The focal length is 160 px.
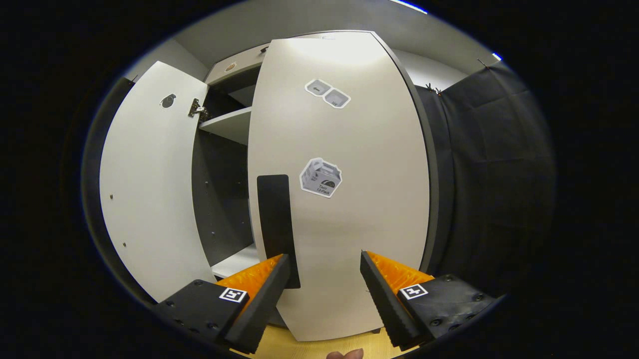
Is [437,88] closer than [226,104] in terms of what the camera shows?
No

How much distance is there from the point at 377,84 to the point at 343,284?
0.391 metres

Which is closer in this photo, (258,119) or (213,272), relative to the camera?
(258,119)

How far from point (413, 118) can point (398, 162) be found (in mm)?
94

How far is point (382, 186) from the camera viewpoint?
0.703ft

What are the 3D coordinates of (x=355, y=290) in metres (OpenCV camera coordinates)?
(0.061, 0.213, 0.215)

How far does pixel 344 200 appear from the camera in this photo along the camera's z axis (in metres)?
0.216

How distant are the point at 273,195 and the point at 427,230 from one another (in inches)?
9.70

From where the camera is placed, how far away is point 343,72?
0.710ft

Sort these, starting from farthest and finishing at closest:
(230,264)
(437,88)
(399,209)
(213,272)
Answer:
(437,88), (230,264), (213,272), (399,209)

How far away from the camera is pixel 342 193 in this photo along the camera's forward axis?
0.216 metres

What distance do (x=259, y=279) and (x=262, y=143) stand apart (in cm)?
19.8

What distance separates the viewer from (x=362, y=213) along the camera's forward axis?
216mm

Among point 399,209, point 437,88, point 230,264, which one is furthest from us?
point 437,88

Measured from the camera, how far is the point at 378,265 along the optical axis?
0.366 ft

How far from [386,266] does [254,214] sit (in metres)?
0.183

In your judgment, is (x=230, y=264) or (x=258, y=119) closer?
(x=258, y=119)

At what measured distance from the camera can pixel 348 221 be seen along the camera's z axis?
0.709 ft

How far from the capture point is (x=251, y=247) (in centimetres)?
52.4

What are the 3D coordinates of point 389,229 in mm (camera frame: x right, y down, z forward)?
(102, 77, 214)

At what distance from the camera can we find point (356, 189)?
0.216 metres

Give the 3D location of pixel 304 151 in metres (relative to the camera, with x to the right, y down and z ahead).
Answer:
(-0.022, -0.050, 0.217)

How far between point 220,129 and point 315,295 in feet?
1.683
